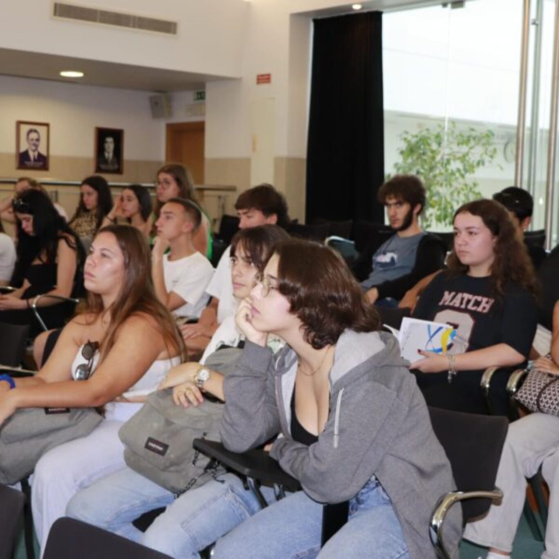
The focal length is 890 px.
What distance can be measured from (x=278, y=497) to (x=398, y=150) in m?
7.47

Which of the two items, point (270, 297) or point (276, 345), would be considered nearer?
point (270, 297)

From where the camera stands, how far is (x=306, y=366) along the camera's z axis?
2.30 m

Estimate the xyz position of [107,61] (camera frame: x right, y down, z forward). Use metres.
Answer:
(-1.80, -2.28, 9.27)

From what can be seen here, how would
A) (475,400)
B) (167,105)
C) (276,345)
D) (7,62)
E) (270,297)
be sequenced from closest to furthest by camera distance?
1. (270,297)
2. (276,345)
3. (475,400)
4. (7,62)
5. (167,105)

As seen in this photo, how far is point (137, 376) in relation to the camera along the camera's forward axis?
9.48 feet

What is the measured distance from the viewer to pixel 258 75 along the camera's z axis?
10.0 meters

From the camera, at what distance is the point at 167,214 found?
15.2 feet

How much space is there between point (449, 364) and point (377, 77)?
21.0 ft

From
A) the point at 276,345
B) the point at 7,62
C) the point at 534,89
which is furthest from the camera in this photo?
the point at 7,62

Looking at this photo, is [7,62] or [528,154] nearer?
[528,154]

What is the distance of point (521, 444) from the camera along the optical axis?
3.15 meters

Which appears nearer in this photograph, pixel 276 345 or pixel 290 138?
pixel 276 345

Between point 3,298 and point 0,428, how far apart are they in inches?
98.5

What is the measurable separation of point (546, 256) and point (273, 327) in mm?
2847

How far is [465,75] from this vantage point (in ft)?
28.9

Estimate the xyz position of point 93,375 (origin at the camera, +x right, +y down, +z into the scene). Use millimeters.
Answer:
(-596, 309, 2840)

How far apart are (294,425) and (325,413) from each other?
0.12 metres

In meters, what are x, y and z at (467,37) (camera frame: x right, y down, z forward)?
(1.85, -2.39, 8.73)

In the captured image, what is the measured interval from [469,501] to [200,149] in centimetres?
992

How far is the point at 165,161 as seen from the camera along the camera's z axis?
12.2 metres

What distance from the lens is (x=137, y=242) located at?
3057mm

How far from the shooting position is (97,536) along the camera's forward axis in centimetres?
162
